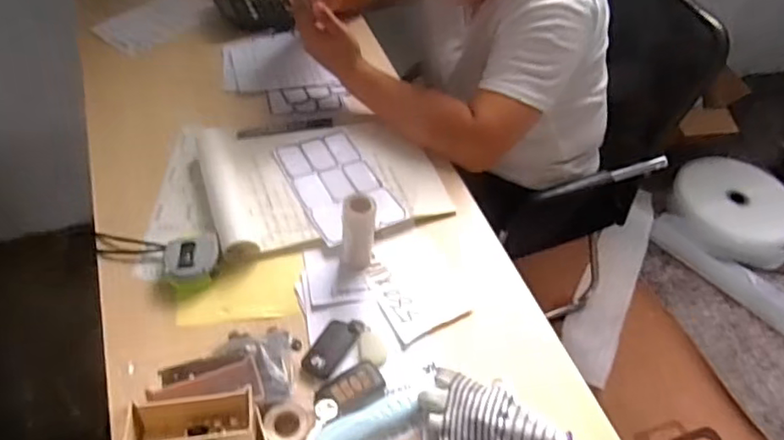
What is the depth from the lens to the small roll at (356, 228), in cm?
72.1
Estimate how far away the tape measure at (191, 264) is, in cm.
71.9
